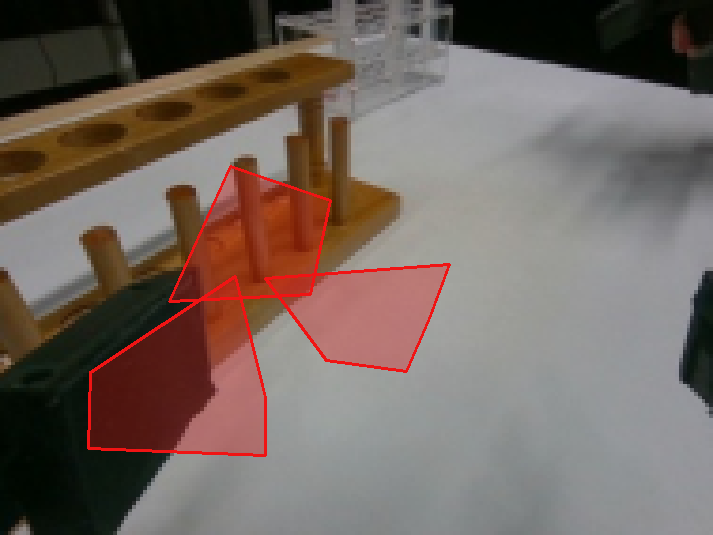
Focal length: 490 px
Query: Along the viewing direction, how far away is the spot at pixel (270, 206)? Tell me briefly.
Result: 276 mm, roughly.
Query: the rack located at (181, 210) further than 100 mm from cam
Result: Yes.
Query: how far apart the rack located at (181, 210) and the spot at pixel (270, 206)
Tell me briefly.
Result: Around 105 mm, point to point.
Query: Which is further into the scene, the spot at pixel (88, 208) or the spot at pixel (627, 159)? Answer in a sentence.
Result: The more distant is the spot at pixel (627, 159).
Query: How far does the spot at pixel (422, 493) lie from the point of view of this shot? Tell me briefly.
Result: 161 mm from the camera.
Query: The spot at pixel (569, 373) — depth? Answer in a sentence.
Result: I'd say 198 mm.
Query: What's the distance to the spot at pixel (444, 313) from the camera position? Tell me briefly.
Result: Maybe 230 mm.
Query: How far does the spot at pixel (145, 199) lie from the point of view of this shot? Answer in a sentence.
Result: It's about 317 mm away.
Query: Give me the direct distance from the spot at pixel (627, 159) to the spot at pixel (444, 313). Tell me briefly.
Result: Roughly 239 mm in a straight line.
